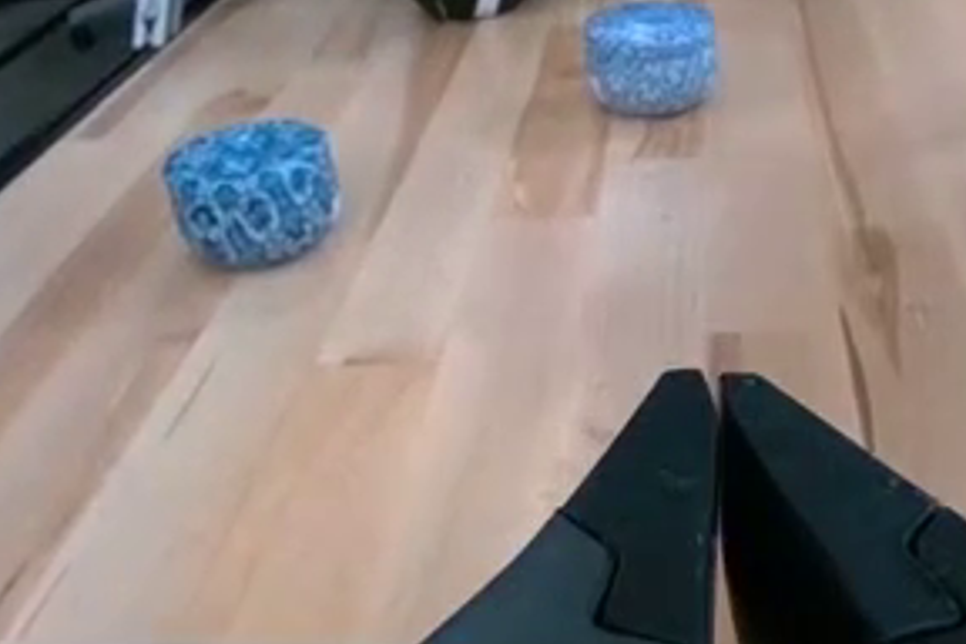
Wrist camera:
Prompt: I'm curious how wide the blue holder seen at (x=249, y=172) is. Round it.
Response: 0.06 meters or so.

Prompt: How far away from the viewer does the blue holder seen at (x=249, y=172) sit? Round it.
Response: Approximately 0.40 meters.

